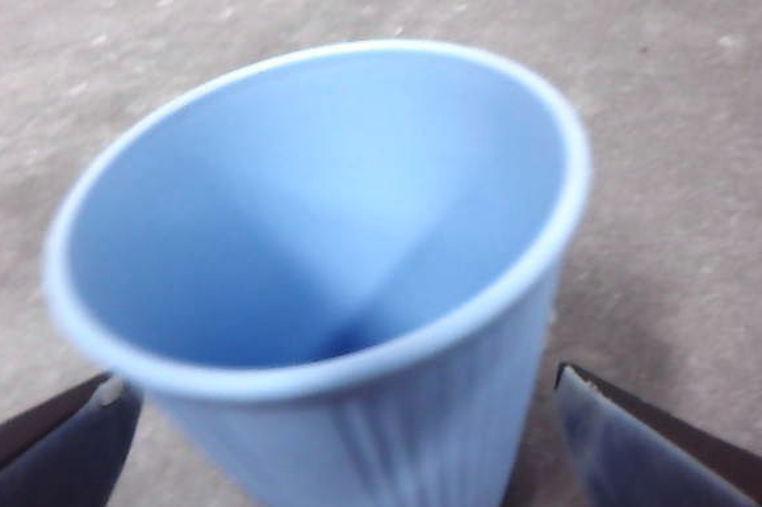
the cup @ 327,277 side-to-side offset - 6 millimeters left
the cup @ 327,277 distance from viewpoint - 152 millimeters
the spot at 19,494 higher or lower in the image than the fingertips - lower
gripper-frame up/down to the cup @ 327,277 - 14 millimeters up
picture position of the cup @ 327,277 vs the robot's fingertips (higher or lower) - higher
